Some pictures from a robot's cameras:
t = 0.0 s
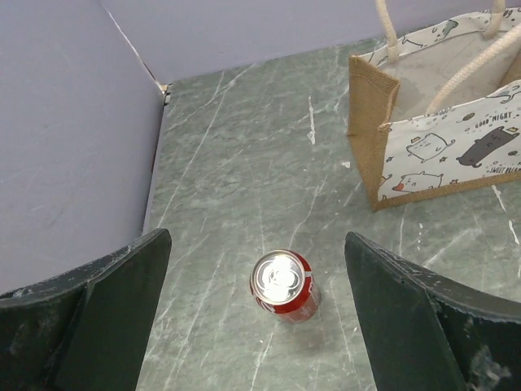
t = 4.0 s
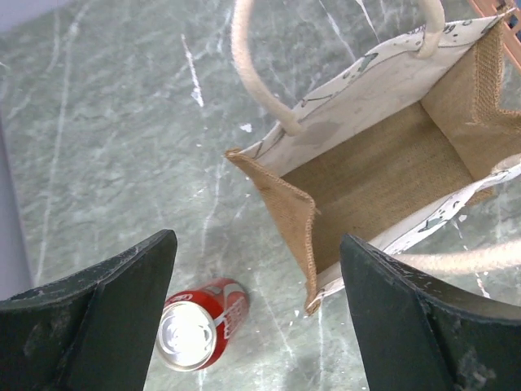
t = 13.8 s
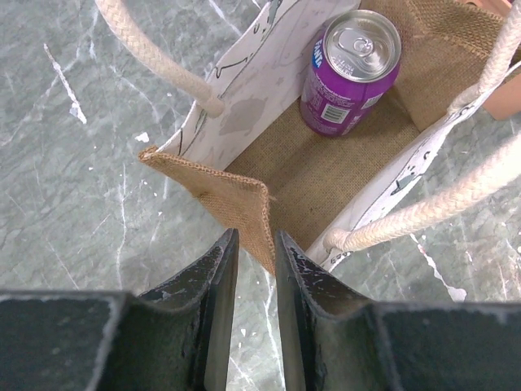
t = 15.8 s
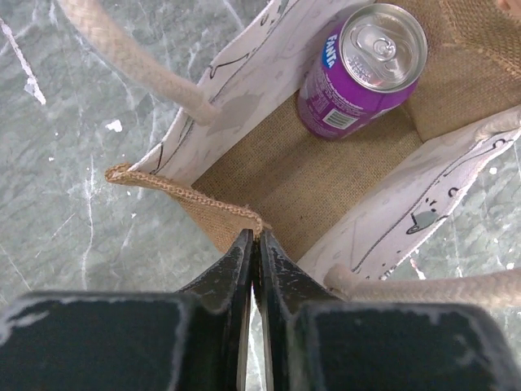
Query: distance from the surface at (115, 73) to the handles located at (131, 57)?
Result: Around 221 mm.
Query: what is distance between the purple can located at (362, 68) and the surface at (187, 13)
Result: Around 192 mm, point to point.
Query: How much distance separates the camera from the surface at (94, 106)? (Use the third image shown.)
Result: That's 337 mm.
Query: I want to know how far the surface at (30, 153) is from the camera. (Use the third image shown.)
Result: That's 333 mm.
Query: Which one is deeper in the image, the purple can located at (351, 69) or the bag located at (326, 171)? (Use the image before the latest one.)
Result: The bag lies farther out.
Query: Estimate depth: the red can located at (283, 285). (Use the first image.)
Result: I'd estimate 307 mm.
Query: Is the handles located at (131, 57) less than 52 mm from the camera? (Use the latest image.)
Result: No
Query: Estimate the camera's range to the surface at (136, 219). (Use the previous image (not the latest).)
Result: Somewhere near 323 mm.
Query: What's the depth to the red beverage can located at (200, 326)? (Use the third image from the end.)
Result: Estimated at 254 mm.
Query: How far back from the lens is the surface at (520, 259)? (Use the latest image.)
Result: 309 mm.
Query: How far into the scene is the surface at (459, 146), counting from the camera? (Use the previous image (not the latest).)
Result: Maybe 325 mm.
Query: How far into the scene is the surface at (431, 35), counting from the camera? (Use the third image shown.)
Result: The surface at (431, 35) sits about 203 mm away.
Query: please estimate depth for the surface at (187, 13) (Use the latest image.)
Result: It's about 294 mm away.
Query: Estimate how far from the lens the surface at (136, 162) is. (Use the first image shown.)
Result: 569 mm or so.
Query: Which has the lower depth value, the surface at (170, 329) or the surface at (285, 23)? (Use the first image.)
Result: the surface at (170, 329)
